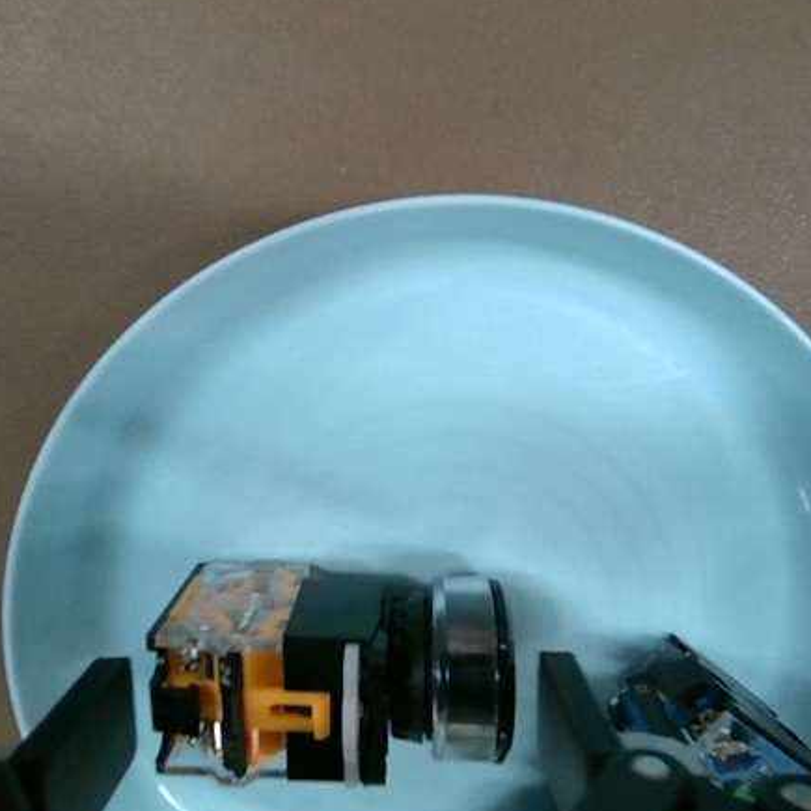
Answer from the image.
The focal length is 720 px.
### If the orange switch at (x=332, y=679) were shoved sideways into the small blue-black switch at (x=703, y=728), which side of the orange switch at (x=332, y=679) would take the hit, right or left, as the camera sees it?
right

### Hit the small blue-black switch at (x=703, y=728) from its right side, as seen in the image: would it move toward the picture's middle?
yes

